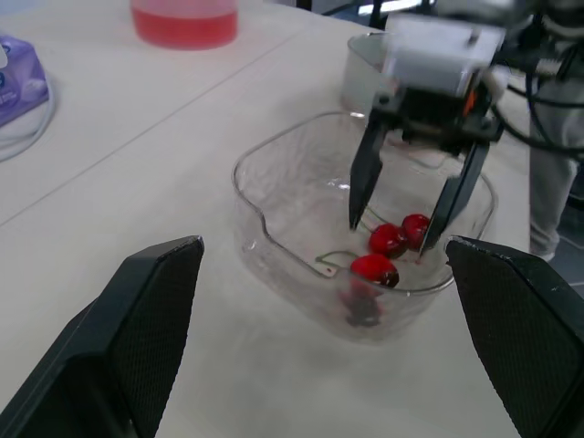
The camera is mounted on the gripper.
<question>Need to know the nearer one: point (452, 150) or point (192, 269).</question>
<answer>point (192, 269)</answer>
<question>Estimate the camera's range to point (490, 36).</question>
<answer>14.2 cm</answer>
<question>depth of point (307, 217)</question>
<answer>30.8 cm</answer>
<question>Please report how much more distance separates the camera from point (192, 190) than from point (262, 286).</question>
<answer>6.1 cm</answer>
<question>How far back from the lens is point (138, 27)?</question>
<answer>52.4 cm</answer>
